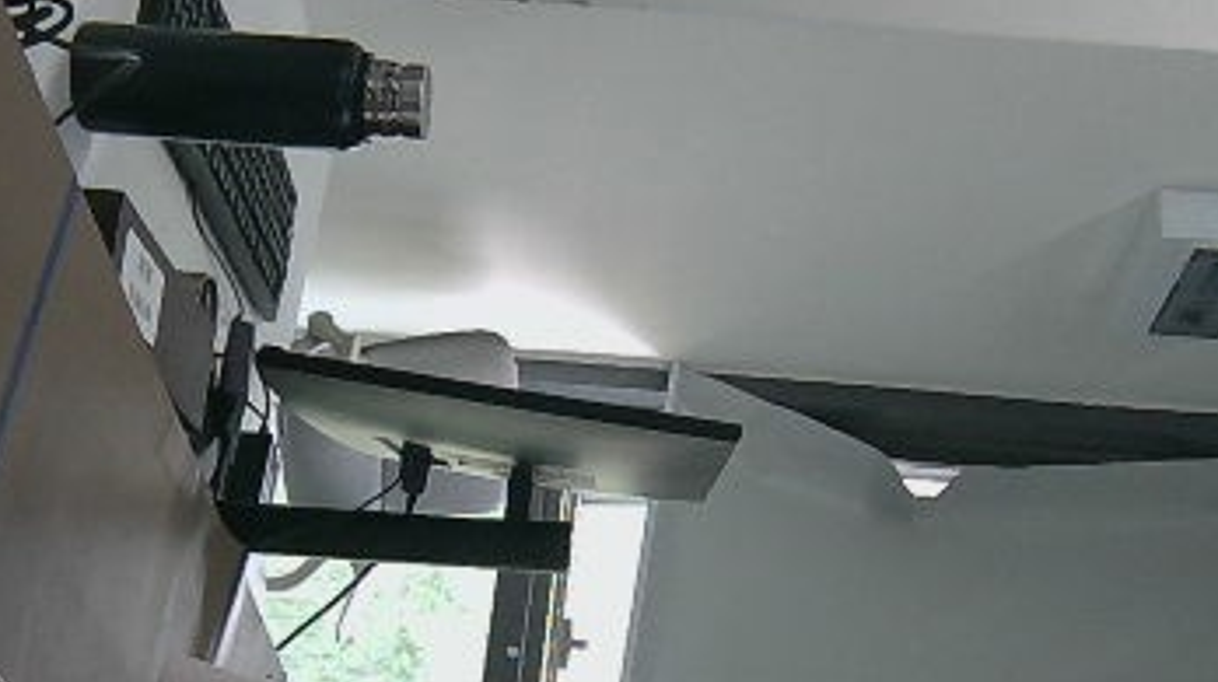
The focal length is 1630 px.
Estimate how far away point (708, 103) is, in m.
2.467
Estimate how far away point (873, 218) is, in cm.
267.9
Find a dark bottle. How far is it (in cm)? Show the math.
Position in the image: (176, 85)
Opposite edges: (72, 76), (428, 102)
Size in pixels = sqrt((428 - 72)**2 + (102 - 76)**2) = 357 px
Physical size ~ 22.9 cm
Depth = focal length * physical size / size in pixels = 1630 * 22.9 / 357 = 104.6 cm
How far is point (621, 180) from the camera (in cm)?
265.5
